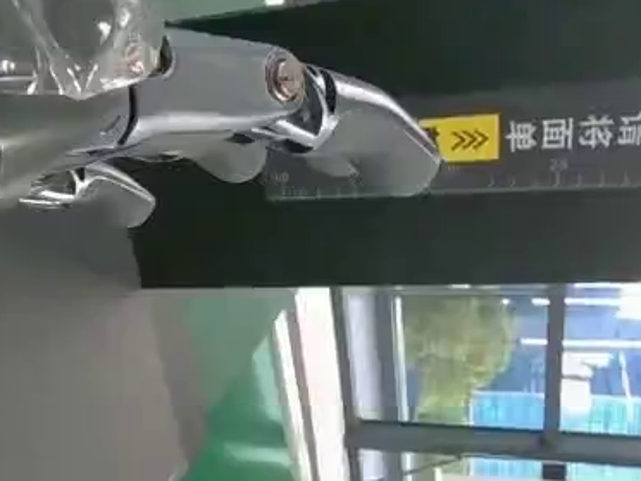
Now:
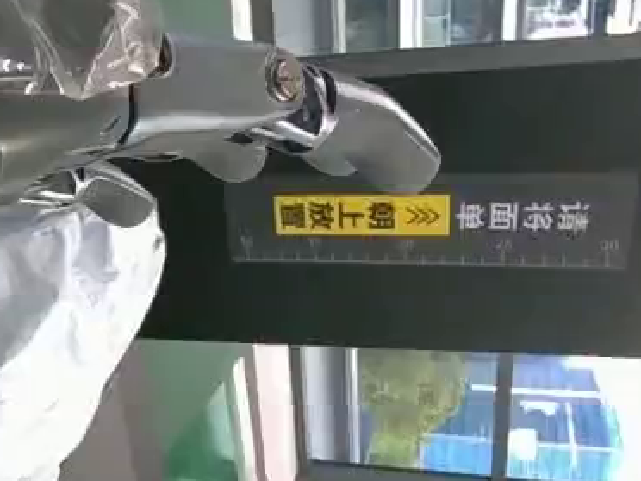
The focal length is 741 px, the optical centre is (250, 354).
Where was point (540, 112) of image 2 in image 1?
[594, 14]
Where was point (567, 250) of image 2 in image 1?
[629, 166]
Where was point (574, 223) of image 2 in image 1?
[636, 135]
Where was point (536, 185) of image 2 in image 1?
[593, 94]
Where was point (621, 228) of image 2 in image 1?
out of view
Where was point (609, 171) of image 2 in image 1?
out of view
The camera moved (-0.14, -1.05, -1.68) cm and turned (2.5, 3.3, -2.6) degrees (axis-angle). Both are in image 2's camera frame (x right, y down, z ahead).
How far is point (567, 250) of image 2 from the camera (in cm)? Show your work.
Match in image 1: (629, 166)
Lens distortion: small
With the camera's turn undone = (629, 166) rotated by (-2.5, -3.3, 2.6) degrees = (580, 220)
Shift in y = 220 − 250 = -30 px
Pixels from centre = 220 − 354 = -134 px
Depth = (focal length × move down − pixels from centre × move ahead) / shift = (741 × (-1.05) − (-134) × (-1.68)) / (-30) = (-778.05 − 225.12) / (-30) = -1003.17 / (-30) = 33.4 cm
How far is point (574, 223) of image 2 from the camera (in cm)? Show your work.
Match in image 1: (636, 135)
Lens distortion: small
With the camera's turn undone = (636, 135) rotated by (-2.5, -3.3, 2.6) degrees = (588, 191)
Shift in y = 191 − 223 = -32 px
Pixels from centre = 191 − 354 = -163 px
Depth = (focal length × move down − pixels from centre × move ahead) / shift = (741 × (-1.05) − (-163) × (-1.68)) / (-32) = (-778.05 − 273.84) / (-32) = -1051.89 / (-32) = 32.9 cm
